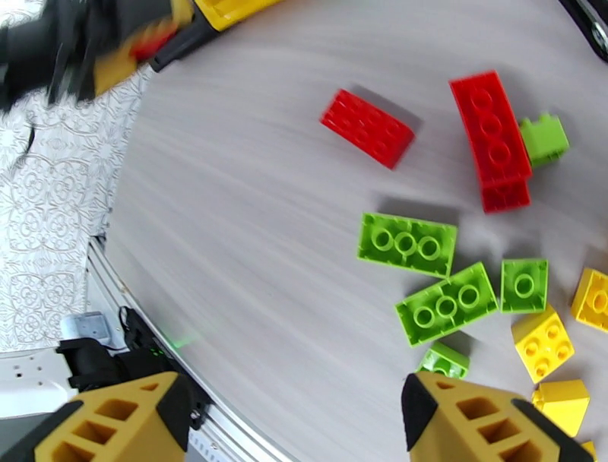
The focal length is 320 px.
Question: Of the two, point (76, 282) and point (431, 412), which is closest to the camera? Reply in plain English.
Answer: Going with point (431, 412).

Question: From where the camera sits, does point (499, 318) lie nearer than point (80, 11)?
Answer: nope

Question: I want to know how far point (80, 11) is from point (312, 336). Round it. Reply in plain English.
Answer: Roughly 28 cm in a straight line.

Question: Distance of point (326, 172) relative to point (499, 318)? Round it. Reply in plain English.
Answer: My estimate is 17 cm.

Question: 55 cm — is point (326, 172) closer than that to the camera?
Answer: yep

Question: How far is point (312, 336) from where the picture was taken? Round it. Reply in plain English.
Answer: That's 25 cm.

Question: Find the real distance, not the image one, between point (431, 412) and point (76, 282). Round it. Reply in plain English.
Answer: My estimate is 67 cm.

